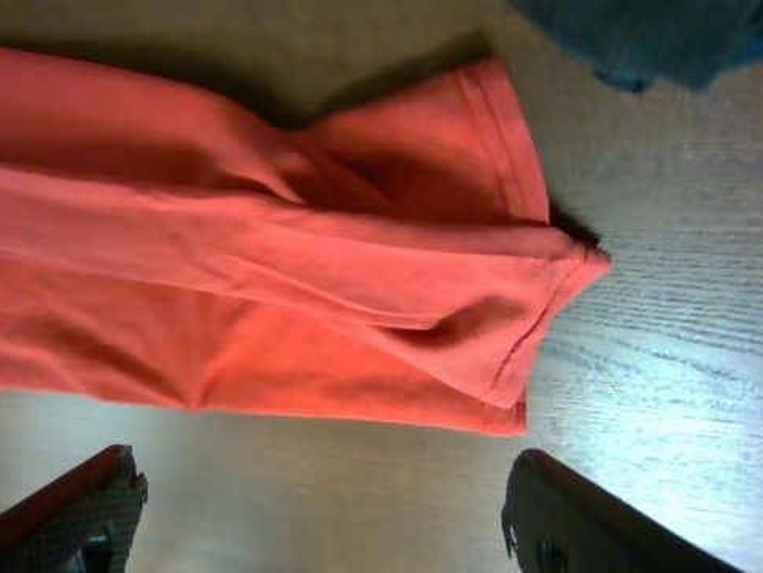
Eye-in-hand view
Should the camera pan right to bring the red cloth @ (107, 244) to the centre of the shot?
no

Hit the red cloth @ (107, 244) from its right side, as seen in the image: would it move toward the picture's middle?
no

